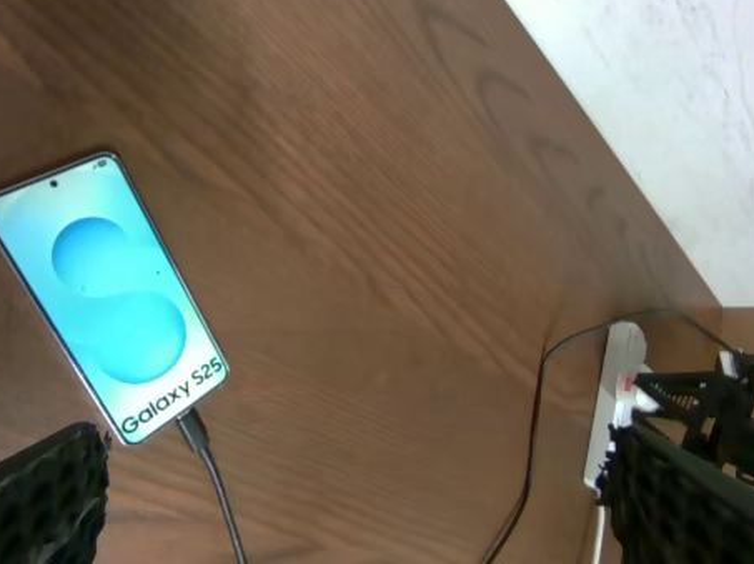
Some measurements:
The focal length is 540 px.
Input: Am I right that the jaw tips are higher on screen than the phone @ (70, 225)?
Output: no
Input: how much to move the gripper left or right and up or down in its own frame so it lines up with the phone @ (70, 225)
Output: left 14.0 centimeters, down 2.7 centimeters
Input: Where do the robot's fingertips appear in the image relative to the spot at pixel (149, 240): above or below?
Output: below
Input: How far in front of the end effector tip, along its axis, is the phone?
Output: 17.7 centimeters
